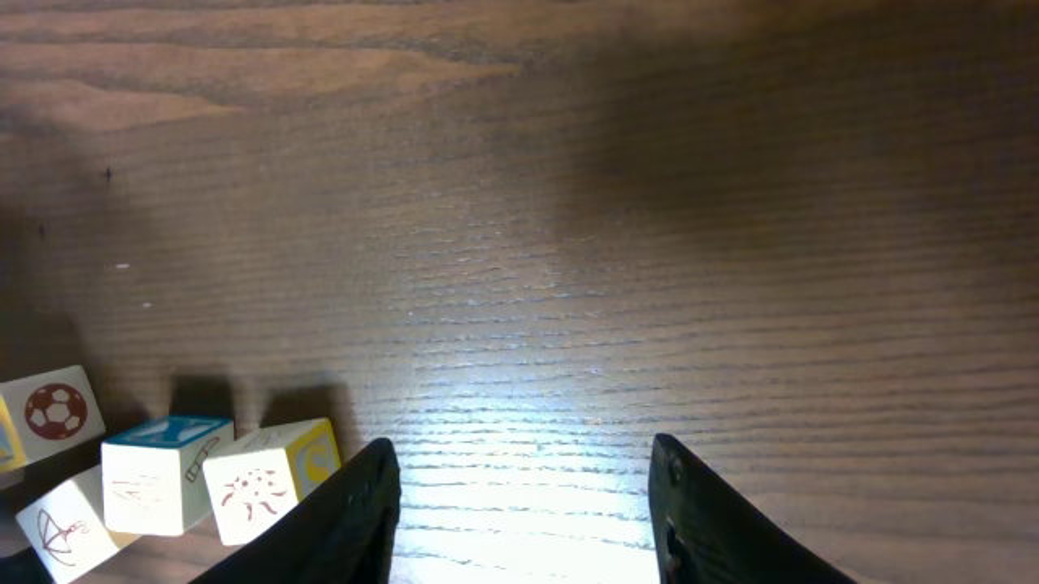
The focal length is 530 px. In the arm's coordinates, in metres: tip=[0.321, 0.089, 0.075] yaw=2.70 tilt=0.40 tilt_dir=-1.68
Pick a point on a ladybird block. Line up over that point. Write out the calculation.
Ladybird block: pixel (52, 420)
Where the gripper would land: (551, 378)
Offset right in the picture ≈ -0.181 m
Offset up in the picture ≈ -0.019 m
Picture right, in the arm's axes = (cos(yaw), sin(yaw)) = (cos(2.70), sin(2.70)) = (-0.904, 0.427)
Picture up, in the arm's axes = (-sin(yaw), cos(yaw)) = (-0.427, -0.904)
Move = offset right × picture right + offset up × picture up = -0.181 × (-0.904, 0.427) + (-0.019) × (-0.427, -0.904) = (0.172, -0.060) m
Goal = tip + move = (0.321, 0.089) + (0.172, -0.060) = (0.493, 0.029) m
Length of the move = √(0.172² + (-0.060)²) = 0.182 m
Lined up to begin with (within 0.02 m)? 0.182 ≥ 0.02, so no
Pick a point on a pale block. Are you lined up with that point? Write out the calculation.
Pale block: pixel (156, 495)
Where the gripper would land: (551, 378)
Offset right in the picture ≈ -0.129 m
Offset up in the picture ≈ -0.039 m
Picture right, in the arm's axes = (cos(yaw), sin(yaw)) = (cos(2.70), sin(2.70)) = (-0.904, 0.427)
Picture up, in the arm's axes = (-sin(yaw), cos(yaw)) = (-0.427, -0.904)
Move = offset right × picture right + offset up × picture up = -0.129 × (-0.904, 0.427) + (-0.039) × (-0.427, -0.904) = (0.133, -0.020) m
Goal = tip + move = (0.321, 0.089) + (0.133, -0.020) = (0.454, 0.069) m
Length of the move = √(0.133² + (-0.020)²) = 0.134 m
Lined up (within 0.02 m)? 0.134 ≥ 0.02, so no
